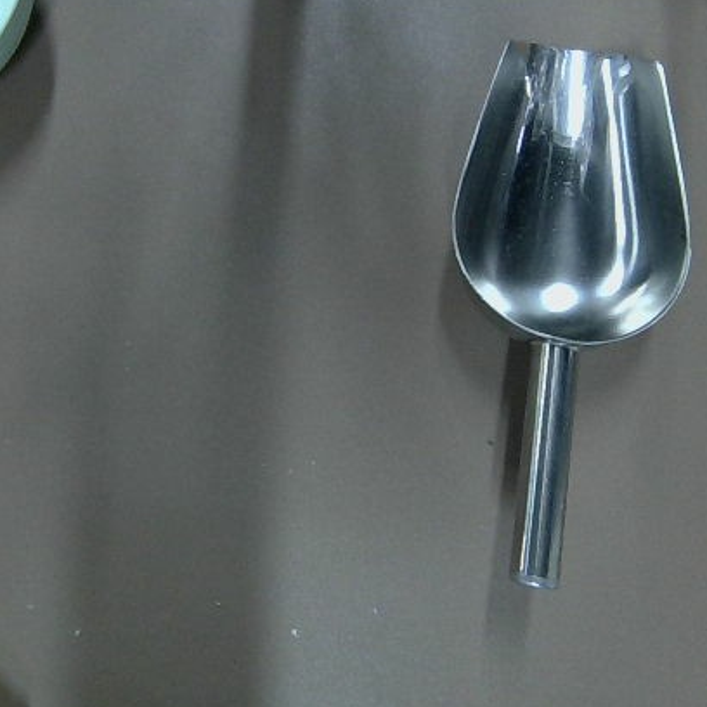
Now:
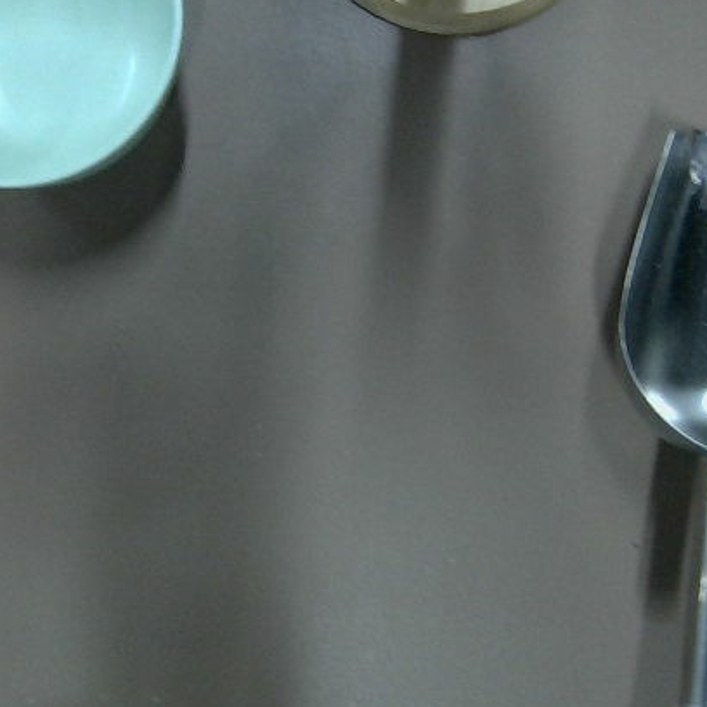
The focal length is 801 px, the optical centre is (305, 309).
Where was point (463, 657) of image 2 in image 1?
[326, 558]
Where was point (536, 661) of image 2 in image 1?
[397, 559]
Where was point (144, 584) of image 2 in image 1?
[19, 498]
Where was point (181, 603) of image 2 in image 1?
[54, 515]
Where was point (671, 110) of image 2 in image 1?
[516, 30]
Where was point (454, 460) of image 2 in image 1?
[315, 368]
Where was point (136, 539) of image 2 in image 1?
[10, 455]
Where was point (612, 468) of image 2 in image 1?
[466, 372]
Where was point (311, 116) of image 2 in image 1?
[173, 48]
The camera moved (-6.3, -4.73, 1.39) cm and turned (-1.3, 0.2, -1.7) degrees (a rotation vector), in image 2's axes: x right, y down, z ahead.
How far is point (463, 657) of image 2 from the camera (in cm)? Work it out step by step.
Match in image 1: (326, 558)
Lens distortion: small
Without the rotation = (326, 558) rotated by (1.3, -0.2, 1.7) degrees = (316, 539)
Shift in x = 316 - 463 = -147 px
Pixels from centre = 316 - 305 = 11 px
Depth = (focal length * move right - pixels from centre * move ahead) / shift = (801 * (-6.3) - 11 * 1.39) / (-147) = (-5046.3 - 15.29) / (-147) = -5061.59 / (-147) = 34.4 cm
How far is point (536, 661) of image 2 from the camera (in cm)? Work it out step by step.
Match in image 1: (397, 559)
Lens distortion: small
Without the rotation = (397, 559) rotated by (1.3, -0.2, 1.7) degrees = (386, 542)
Shift in x = 386 - 536 = -150 px
Pixels from centre = 386 - 305 = 81 px
Depth = (focal length * move right - pixels from centre * move ahead) / shift = (801 * (-6.3) - 81 * 1.39) / (-150) = (-5046.3 - 112.59) / (-150) = -5158.89 / (-150) = 34.4 cm
